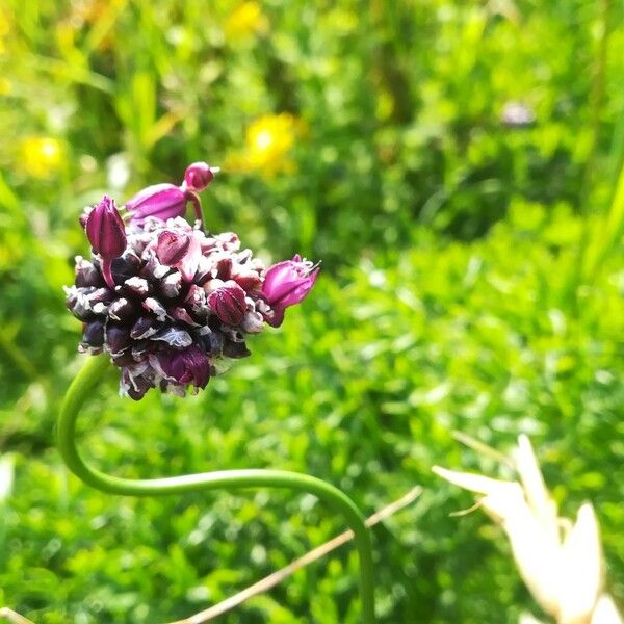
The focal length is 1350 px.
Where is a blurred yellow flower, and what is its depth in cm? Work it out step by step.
Location: (267, 145)
Opposite edges: (230, 170), (296, 119)
Span in pixels = √((296 - 230)² + (170 - 119)²) = 83 px
True span ≈ 2.3 cm
Distance = focal length · true span / span in pixels = 1350 · 2.3 / 83 = 37.4 cm
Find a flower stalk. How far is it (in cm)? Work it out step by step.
Location: (207, 481)
Opposite edges: (60, 415), (369, 549)
Span in pixels = √((369 - 60)² + (549 - 415)²) = 337 px
True span ≈ 4.3 cm
Distance = focal length · true span / span in pixels = 1350 · 4.3 / 337 = 17.2 cm
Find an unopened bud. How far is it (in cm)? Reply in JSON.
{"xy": [106, 230], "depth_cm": 16.5}
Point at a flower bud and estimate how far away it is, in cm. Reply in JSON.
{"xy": [287, 286], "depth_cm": 17.3}
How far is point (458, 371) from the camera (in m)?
0.271
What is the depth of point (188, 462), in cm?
27.4
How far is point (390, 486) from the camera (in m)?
0.268
